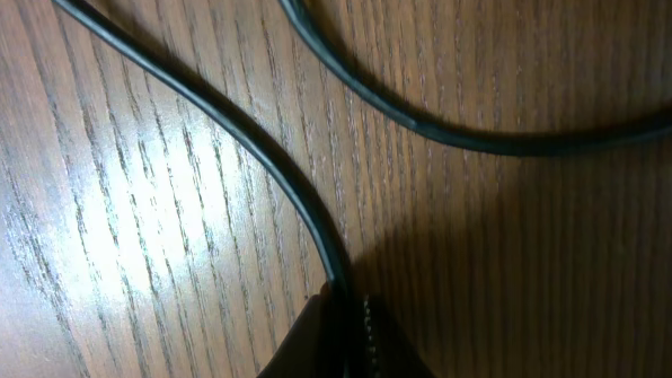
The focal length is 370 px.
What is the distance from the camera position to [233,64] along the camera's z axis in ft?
0.286

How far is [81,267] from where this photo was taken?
0.331ft

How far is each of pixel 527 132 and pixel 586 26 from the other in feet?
0.086

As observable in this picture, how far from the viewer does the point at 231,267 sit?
98mm

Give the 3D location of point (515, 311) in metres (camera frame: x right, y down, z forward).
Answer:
(0.047, 0.032, 0.095)

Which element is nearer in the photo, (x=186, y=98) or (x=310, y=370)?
(x=310, y=370)

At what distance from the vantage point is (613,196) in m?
0.087

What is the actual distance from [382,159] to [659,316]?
0.084 meters

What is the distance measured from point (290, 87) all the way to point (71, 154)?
59mm

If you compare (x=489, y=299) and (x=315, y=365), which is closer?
(x=315, y=365)

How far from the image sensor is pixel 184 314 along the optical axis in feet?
0.334

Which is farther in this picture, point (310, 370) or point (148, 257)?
point (148, 257)

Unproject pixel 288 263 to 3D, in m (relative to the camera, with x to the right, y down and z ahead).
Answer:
(-0.012, 0.020, 0.097)

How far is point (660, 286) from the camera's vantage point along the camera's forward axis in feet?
0.297

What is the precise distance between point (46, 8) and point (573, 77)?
0.124 meters

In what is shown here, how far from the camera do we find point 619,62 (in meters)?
0.081

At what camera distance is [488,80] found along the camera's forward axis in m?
0.083

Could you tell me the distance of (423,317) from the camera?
3.81 inches

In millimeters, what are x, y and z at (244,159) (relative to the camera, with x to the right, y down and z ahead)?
(-23, -7, 91)

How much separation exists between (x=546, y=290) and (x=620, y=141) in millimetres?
41

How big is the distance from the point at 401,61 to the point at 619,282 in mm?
79
